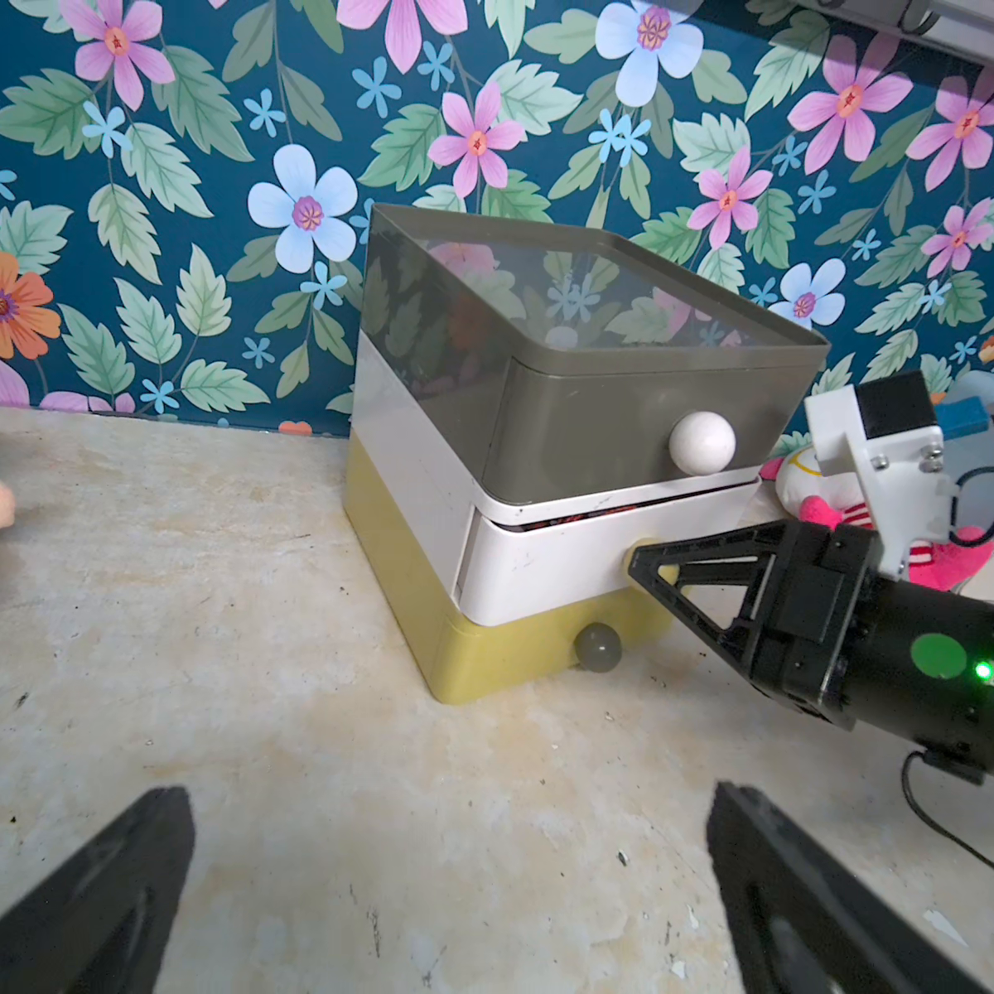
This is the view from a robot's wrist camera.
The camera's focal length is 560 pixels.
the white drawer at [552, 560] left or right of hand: right
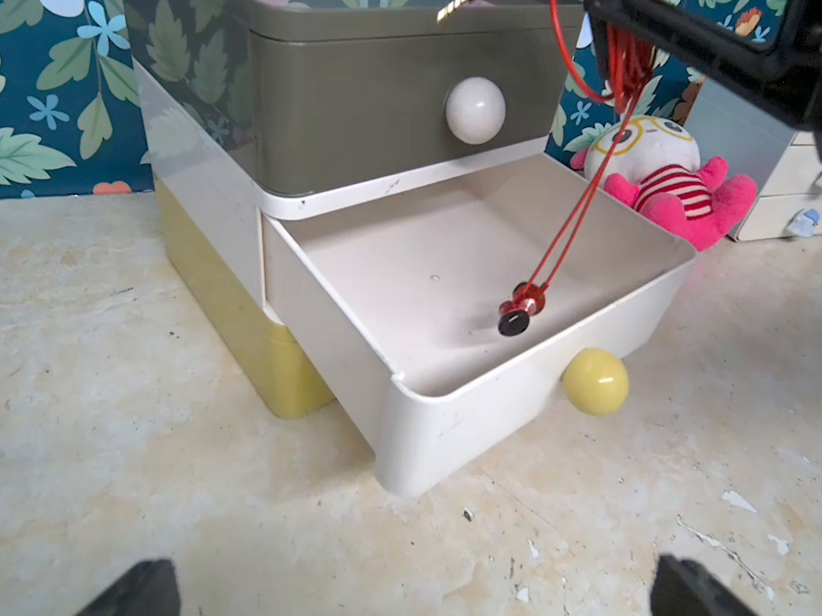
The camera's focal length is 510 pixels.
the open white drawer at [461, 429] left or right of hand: right
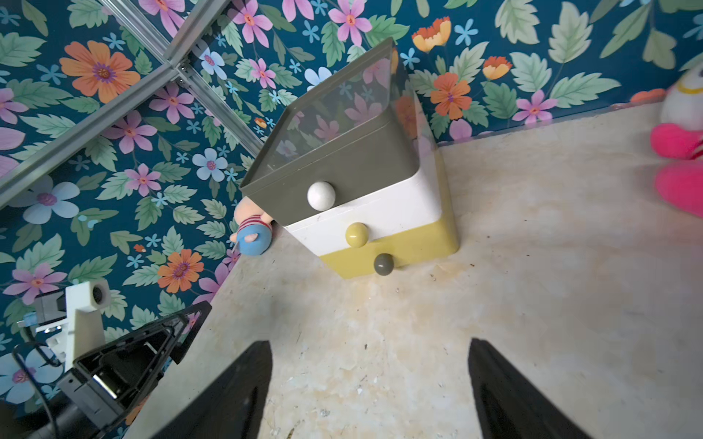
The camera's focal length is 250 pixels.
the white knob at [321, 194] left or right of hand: left
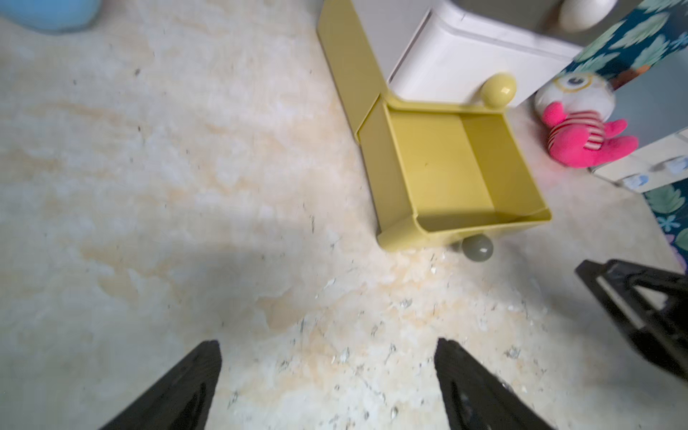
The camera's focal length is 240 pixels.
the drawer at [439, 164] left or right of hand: right
